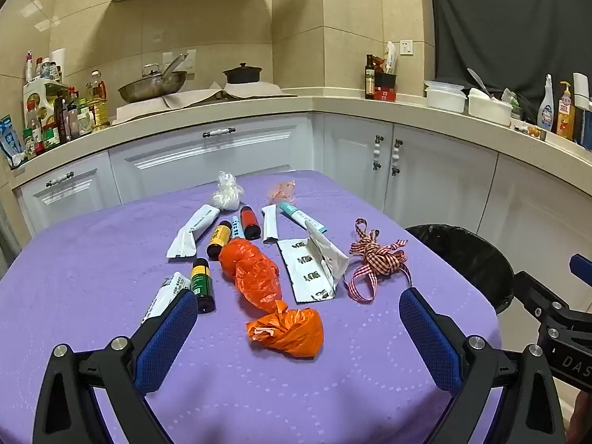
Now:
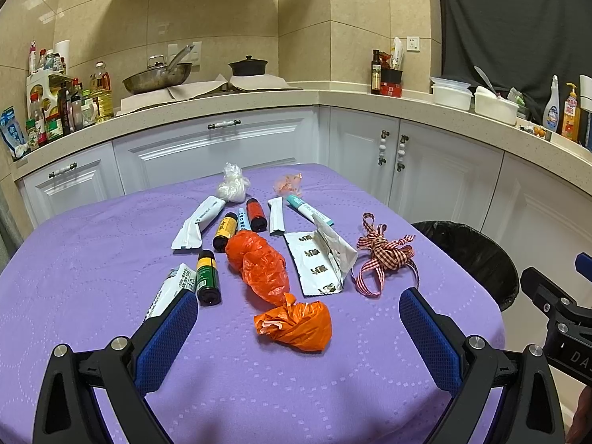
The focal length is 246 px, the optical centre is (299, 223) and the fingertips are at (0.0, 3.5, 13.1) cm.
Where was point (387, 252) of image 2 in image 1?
[380, 257]
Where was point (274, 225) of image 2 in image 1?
[268, 232]
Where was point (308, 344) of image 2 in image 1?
[300, 350]
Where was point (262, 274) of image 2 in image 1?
[254, 281]
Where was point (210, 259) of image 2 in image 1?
[203, 267]
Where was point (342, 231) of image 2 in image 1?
[335, 238]
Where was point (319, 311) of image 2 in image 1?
[309, 318]
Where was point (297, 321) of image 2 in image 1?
[289, 328]
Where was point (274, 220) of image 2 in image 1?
[268, 227]
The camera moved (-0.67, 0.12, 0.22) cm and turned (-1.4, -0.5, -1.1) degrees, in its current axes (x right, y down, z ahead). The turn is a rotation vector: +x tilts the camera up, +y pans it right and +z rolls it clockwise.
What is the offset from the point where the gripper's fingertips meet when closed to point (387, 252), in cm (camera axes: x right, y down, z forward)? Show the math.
Match in image 1: (380, 257)
Lens distortion: small
With the camera's turn undone = (380, 257) rotated by (1.4, 0.5, 1.1) degrees = (382, 253)
Shift in x = 382 - 387 = -5 px, too small to triangulate
Depth: about 24.8 cm
Right of the camera: about 9.3 cm
Down from the camera: about 3.1 cm
From the fingertips = (right, down, depth) - fingertips = (9.3, 3.1, 24.8) - (0.0, 3.5, 13.1) = (9.3, -0.4, 11.7) cm
Between the fingers? no
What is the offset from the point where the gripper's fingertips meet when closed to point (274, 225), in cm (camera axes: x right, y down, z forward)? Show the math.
Match in image 1: (268, 232)
Lens distortion: small
With the camera's turn undone = (268, 232) rotated by (1.4, 0.5, 1.1) degrees = (270, 225)
Shift in x = 270 - 274 = -4 px, too small to triangulate
Depth: about 33.0 cm
Right of the camera = (x - centre x) * depth / focal length = (274 - 299) * 33.0 / 246 = -3.4 cm
Down from the camera = (y - centre y) * depth / focal length = (225 - 223) * 33.0 / 246 = 0.3 cm
From the fingertips = (right, down, depth) - fingertips = (-3.4, 0.3, 33.0) - (0.0, 3.5, 13.1) = (-3.4, -3.2, 19.9) cm
Between the fingers? no
